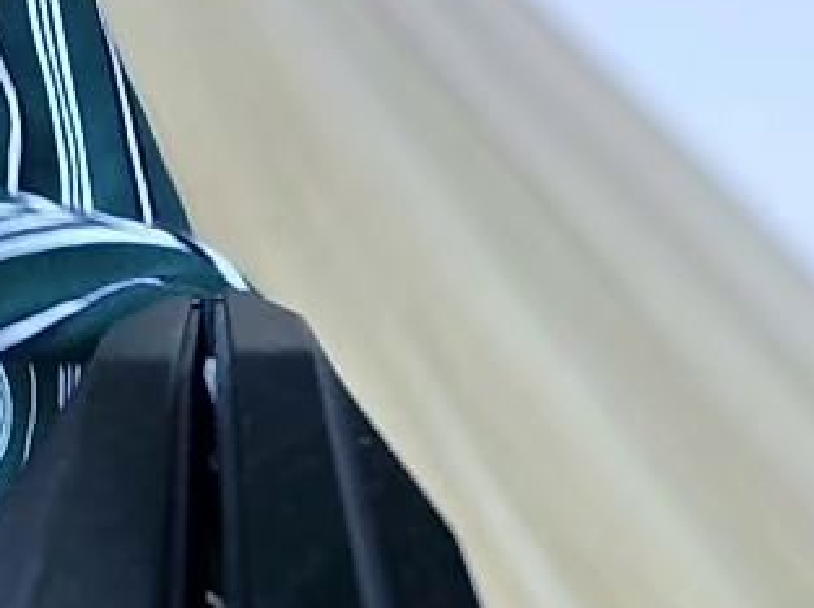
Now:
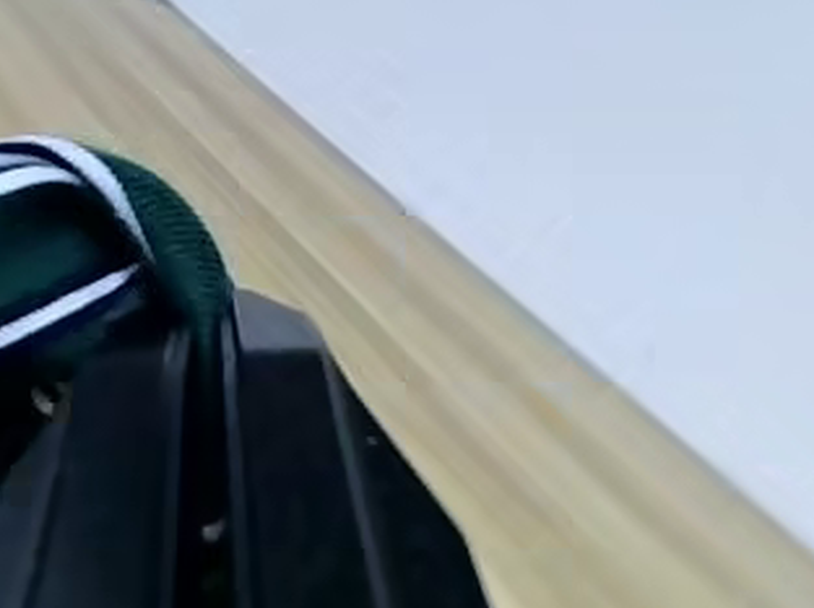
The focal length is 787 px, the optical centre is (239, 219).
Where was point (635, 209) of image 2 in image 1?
out of view
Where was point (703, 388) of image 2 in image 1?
out of view
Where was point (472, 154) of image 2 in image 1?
[694, 14]
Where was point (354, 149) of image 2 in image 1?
[555, 6]
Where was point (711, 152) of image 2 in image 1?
out of view
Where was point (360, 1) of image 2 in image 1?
out of view
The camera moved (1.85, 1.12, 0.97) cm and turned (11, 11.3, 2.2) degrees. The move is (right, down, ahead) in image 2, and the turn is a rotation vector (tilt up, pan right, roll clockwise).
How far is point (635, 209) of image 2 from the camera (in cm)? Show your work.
In image 1: out of view, so can't triangulate
Depth by eye ≈ 58.0 cm
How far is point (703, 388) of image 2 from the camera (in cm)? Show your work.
In image 1: out of view, so can't triangulate
Depth by eye ≈ 56.0 cm
